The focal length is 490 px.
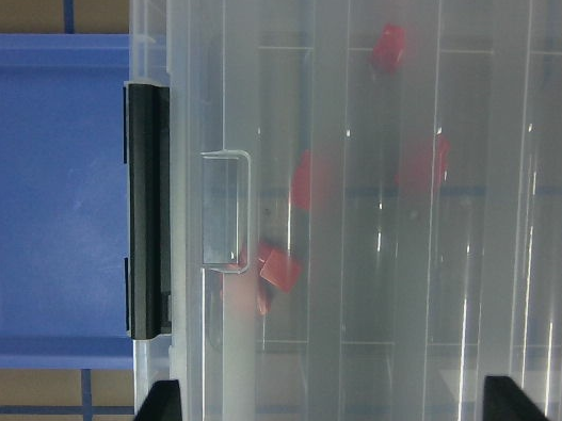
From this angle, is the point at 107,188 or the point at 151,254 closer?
the point at 151,254

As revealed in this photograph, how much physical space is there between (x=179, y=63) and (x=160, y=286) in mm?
152

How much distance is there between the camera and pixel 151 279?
1.104 ft

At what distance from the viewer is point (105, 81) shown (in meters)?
0.50

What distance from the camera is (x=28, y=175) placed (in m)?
0.51

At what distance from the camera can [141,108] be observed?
0.32 meters

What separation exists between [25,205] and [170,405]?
0.45 metres

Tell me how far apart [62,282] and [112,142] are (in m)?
0.16

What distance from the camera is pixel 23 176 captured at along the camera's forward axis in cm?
51.2

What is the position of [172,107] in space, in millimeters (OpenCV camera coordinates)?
(-71, -68, 326)

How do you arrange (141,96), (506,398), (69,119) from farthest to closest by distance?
(69,119) → (141,96) → (506,398)

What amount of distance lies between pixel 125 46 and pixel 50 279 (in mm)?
251

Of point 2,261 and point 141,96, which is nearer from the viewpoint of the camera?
point 141,96

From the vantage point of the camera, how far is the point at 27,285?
0.52 m

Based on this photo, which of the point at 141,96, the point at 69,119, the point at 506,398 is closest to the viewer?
the point at 506,398

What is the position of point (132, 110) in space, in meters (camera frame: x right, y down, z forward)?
(-0.095, -0.064, 0.320)

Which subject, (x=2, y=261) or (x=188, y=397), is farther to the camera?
(x=2, y=261)

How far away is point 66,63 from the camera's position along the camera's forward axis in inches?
19.46

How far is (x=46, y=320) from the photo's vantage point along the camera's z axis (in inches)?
20.71

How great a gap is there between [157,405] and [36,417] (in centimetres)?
50.3

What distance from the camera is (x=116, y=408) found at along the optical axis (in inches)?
21.11

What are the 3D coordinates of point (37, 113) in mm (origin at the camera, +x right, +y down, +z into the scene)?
(-246, -98, 506)

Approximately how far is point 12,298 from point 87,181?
5.88 inches
